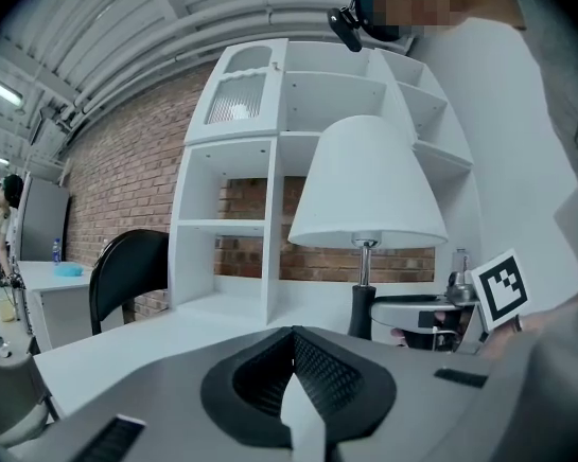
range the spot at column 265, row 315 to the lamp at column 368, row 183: 34.2 centimetres
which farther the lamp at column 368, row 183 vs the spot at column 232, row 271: The spot at column 232, row 271
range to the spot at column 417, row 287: 54.1 centimetres
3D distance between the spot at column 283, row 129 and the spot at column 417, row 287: 80.3 centimetres
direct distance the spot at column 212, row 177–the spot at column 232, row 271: 39.8 centimetres
